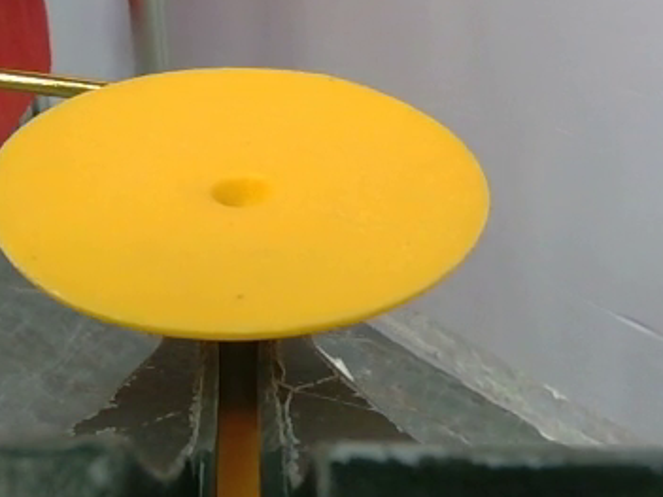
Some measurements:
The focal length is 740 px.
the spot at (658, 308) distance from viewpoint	38.2 cm
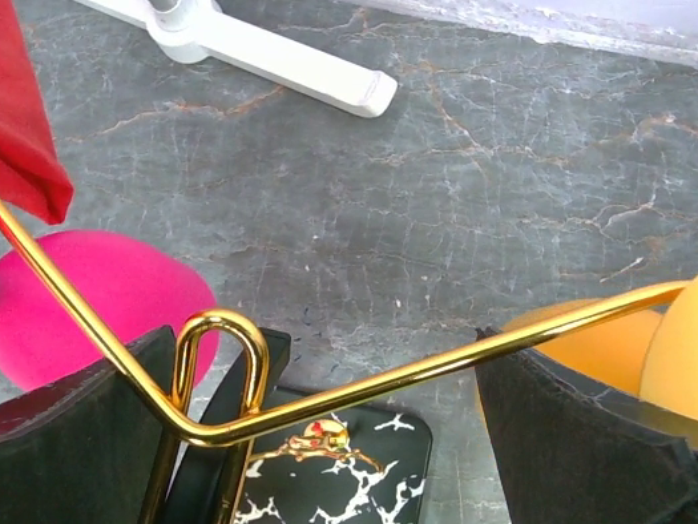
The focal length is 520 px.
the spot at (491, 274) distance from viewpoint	37.4 cm
